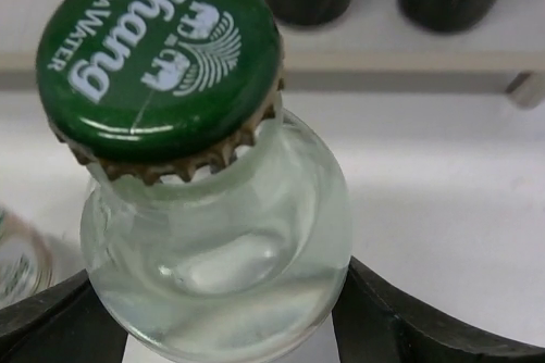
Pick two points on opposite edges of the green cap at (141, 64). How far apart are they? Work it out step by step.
True size ≈ 3.8 cm
Endpoints: (43, 101), (272, 17)
Apparent size = √((272 - 43)² + (101 - 17)²) = 244 px
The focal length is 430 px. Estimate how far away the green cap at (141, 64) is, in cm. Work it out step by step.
Distance = focal length · true size / apparent size = 430 · 3.8 / 244 = 6.7 cm
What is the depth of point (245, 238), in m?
0.094
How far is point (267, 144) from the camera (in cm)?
7.8
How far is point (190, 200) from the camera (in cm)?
7.8
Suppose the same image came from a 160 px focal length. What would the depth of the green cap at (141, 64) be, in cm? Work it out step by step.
Distance = focal length · true size / apparent size = 160 · 3.8 / 244 = 2.5 cm
